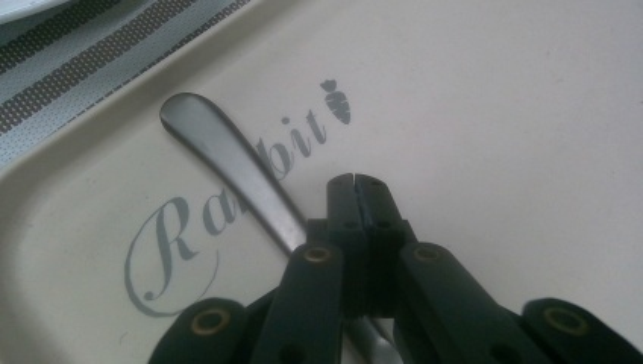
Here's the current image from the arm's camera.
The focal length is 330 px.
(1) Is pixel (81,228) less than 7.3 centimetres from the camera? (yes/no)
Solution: no
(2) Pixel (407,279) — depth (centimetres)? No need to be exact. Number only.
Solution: 7
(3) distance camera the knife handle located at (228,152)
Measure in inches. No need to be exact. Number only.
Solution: 5
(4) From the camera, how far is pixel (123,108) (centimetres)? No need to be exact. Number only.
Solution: 11
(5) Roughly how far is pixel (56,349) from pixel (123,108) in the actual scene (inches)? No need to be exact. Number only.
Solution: 3
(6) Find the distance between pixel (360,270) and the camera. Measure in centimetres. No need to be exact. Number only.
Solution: 8
